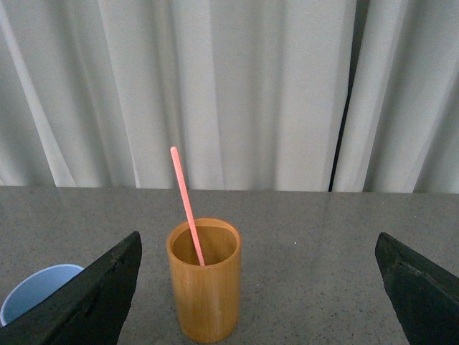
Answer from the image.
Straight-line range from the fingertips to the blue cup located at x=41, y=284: 31 cm.
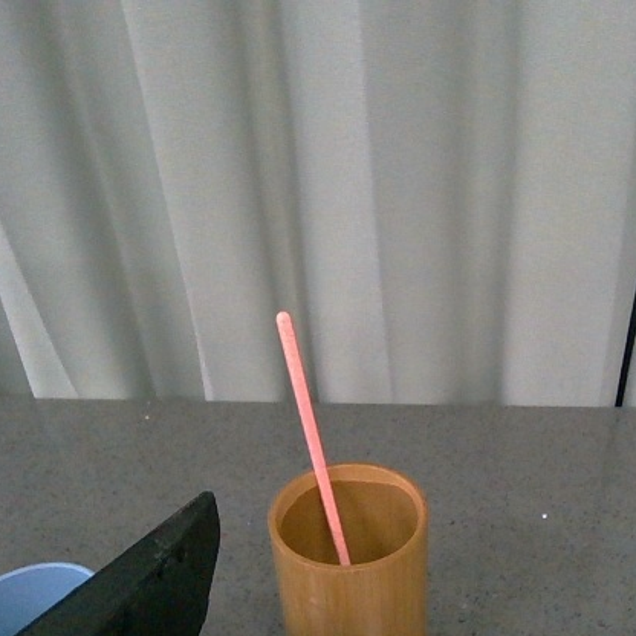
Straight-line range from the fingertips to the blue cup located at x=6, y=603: 31 cm.
